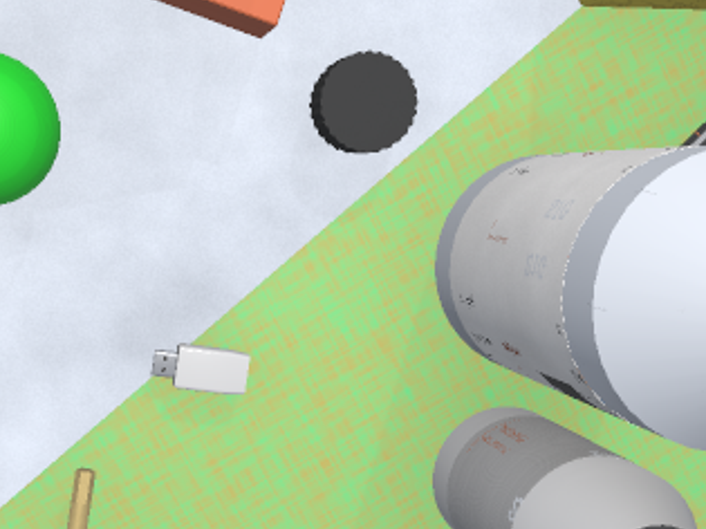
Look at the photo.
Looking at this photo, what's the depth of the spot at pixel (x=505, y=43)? 0.365 meters
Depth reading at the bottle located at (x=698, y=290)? 0.241 meters
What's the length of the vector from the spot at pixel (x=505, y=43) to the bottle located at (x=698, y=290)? 0.147 meters
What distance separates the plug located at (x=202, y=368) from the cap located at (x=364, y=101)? 0.093 meters
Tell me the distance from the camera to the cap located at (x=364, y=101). 0.340 meters
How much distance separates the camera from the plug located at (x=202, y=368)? 0.342 meters
